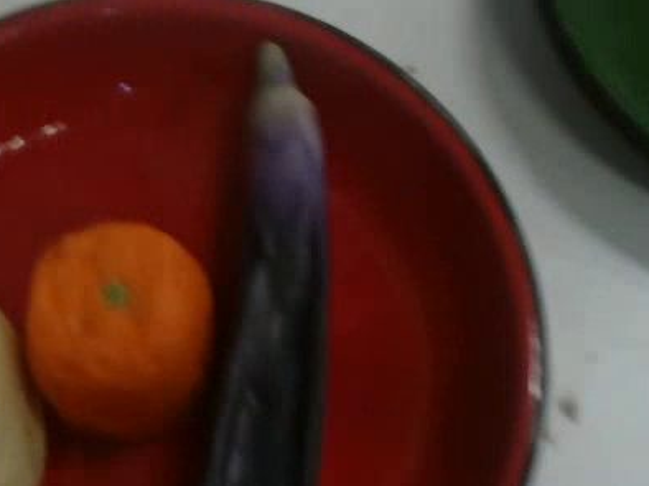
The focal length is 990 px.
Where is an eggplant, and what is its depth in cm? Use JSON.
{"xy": [266, 440], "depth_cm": 29.7}
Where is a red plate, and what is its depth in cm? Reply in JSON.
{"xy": [415, 244], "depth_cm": 33.4}
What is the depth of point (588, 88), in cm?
34.0
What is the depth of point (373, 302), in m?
0.334
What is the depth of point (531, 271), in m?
0.306
